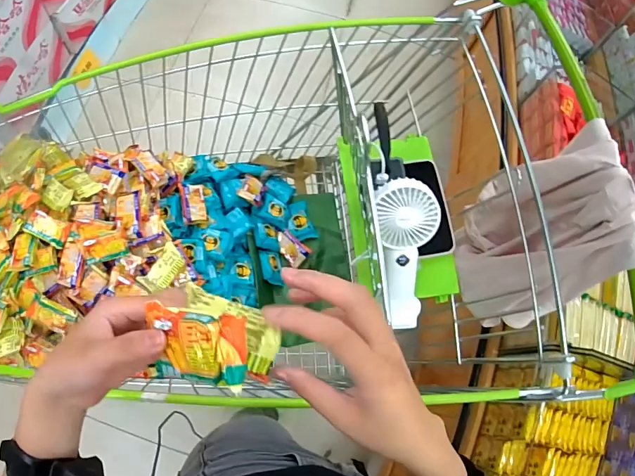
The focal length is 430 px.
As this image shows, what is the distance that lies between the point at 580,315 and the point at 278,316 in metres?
0.638

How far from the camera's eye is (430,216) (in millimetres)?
529

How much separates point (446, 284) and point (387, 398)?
41.3cm

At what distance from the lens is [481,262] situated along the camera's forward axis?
0.714m

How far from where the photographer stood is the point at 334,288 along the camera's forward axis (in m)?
0.250

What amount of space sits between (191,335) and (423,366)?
43.02 inches

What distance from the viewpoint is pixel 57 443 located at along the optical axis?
25.2 cm

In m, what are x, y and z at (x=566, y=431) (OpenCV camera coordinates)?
(0.465, 0.321, 0.625)

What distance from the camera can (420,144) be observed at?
0.695 m

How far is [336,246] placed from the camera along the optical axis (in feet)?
2.960

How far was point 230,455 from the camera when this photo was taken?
0.427m

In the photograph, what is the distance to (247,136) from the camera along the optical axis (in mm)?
1492

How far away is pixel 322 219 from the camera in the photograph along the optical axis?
0.936 meters

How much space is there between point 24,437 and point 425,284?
549 mm

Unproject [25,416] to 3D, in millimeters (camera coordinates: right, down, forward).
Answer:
(-211, 130, 244)

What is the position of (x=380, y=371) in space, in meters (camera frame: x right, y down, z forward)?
(0.038, 0.076, 0.243)
